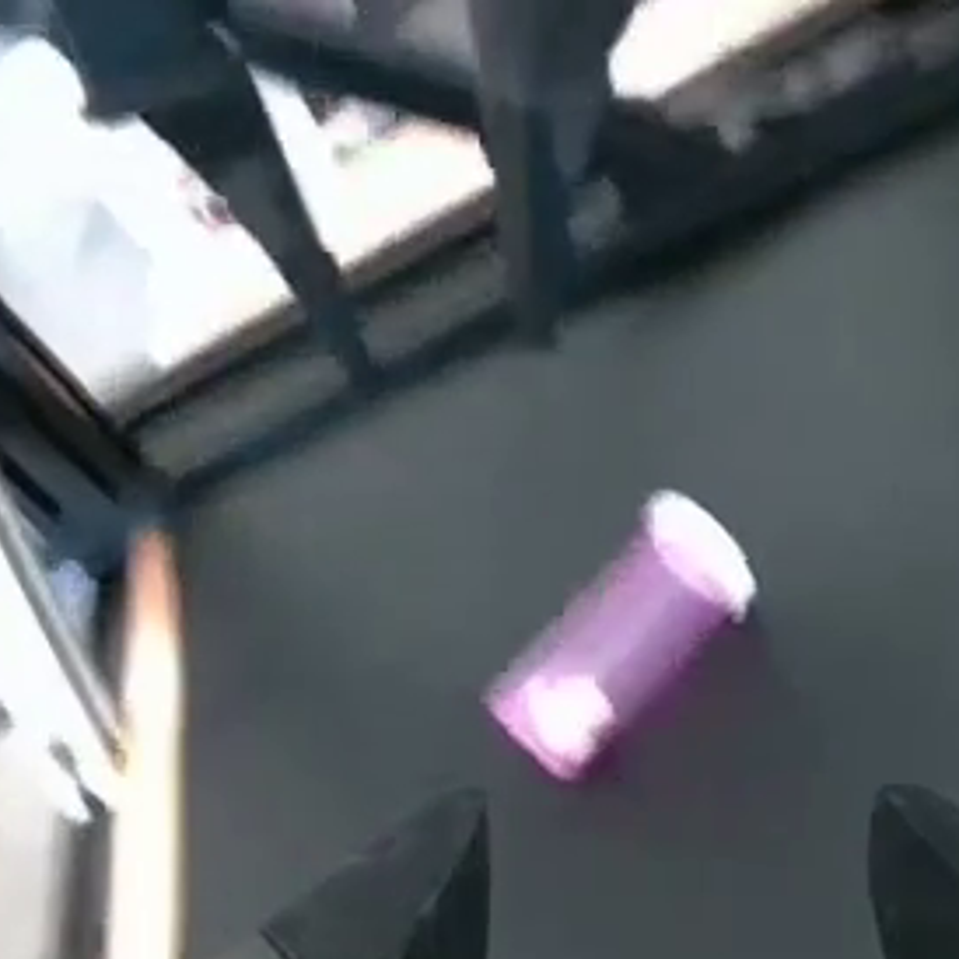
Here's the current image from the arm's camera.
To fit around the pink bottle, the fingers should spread 1.1 inches.
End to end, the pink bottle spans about 2.6 inches.
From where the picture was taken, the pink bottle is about 9.9 inches away.
